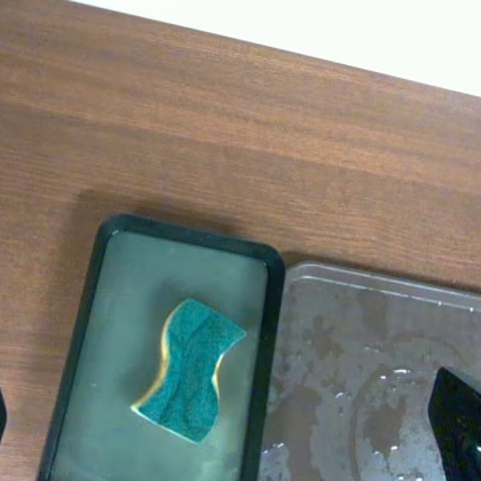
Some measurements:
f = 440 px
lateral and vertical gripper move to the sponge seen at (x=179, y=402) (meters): 0.036 to the left, 0.230 down
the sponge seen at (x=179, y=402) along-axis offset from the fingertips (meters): 0.215
